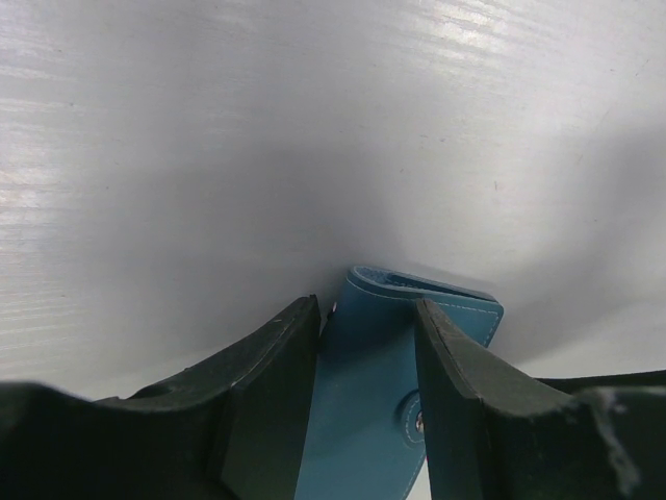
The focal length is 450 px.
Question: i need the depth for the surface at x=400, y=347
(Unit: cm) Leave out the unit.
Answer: 15.9

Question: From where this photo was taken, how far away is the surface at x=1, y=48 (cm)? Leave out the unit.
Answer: 10.0

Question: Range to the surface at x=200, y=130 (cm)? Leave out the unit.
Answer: 11.9

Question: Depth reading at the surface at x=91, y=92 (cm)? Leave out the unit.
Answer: 10.8

